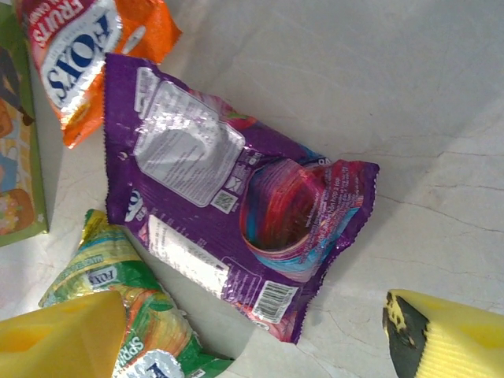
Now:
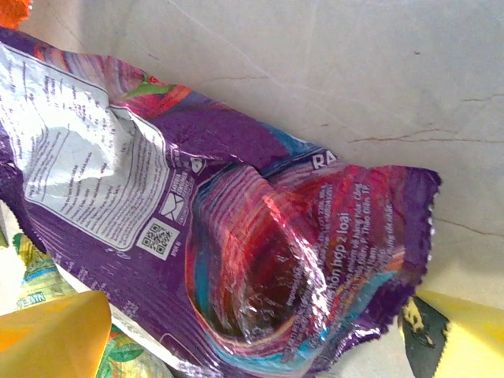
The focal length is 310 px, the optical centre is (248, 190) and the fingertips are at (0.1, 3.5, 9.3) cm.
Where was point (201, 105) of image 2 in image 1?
[264, 127]
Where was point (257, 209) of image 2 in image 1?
[294, 177]
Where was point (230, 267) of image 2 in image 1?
[274, 210]
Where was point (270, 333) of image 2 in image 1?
[294, 244]
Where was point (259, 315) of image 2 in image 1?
[289, 234]
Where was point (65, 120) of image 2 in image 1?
[185, 126]
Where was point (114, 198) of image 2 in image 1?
[197, 176]
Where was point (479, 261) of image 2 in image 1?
[399, 216]
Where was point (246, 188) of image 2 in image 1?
[288, 168]
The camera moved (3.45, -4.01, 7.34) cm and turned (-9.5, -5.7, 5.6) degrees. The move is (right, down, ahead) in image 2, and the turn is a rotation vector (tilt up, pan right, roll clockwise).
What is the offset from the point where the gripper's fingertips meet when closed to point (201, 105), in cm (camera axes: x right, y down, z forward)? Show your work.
In image 1: (264, 127)
Lens distortion: small
With the camera's turn undone = (264, 127) rotated by (9.5, 5.7, -5.6) degrees = (288, 67)
Parallax in x = 288 - 201 = 87 px
Pixels from centre = 288 - 248 = 40 px
Depth = (focal length × move right - pixels from centre × move ahead) / parallax = (310 × 3.45 - 40 × 7.34) / 87 = (1069.5 - 293.6) / 87 = 775.9 / 87 = 8.9 cm
Right of the camera = (x - centre x) × depth / focal length = (201 - 248) × 8.9 / 310 = -1.3 cm
Down from the camera = (y - centre y) × depth / focal length = (105 - 190) × 8.9 / 310 = -2.4 cm
Offset = (right, down, depth) - fingertips = (-1.3, -2.4, 8.9) - (0.1, 3.5, 9.3) = (-1.4, -5.9, -0.4) cm
Between the fingers? no
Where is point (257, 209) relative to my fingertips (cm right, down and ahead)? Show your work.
In image 1: (294, 177)
Lens distortion: small
With the camera's turn undone = (294, 177) rotated by (9.5, 5.7, -5.6) degrees = (323, 118)
Parallax in y = 118 - 209 = -91 px
Pixels from centre = 118 - 190 = -72 px
Depth = (focal length × move down - pixels from centre × move ahead) / parallax = (310 × (-4.01) - (-72) × 7.34) / (-91) = (-1243.1 - (-528.48)) / (-91) = -714.62 / (-91) = 7.9 cm
Right of the camera = (x - centre x) × depth / focal length = (257 - 248) × 7.9 / 310 = 0.2 cm
Down from the camera = (y - centre y) × depth / focal length = (209 - 190) × 7.9 / 310 = 0.5 cm
Offset = (right, down, depth) - fingertips = (0.2, 0.5, 7.9) - (0.1, 3.5, 9.3) = (0.1, -3.0, -1.4) cm
Between the fingers? no
